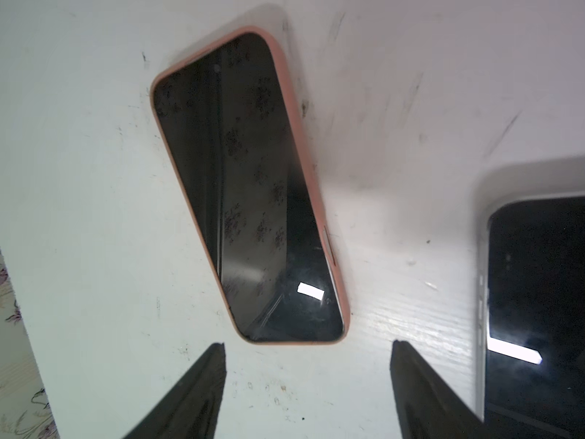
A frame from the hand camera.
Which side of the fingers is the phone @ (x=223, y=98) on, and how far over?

4.0 centimetres left

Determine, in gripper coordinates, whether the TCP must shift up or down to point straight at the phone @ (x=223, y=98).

up

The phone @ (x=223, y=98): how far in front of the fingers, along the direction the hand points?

6.3 centimetres

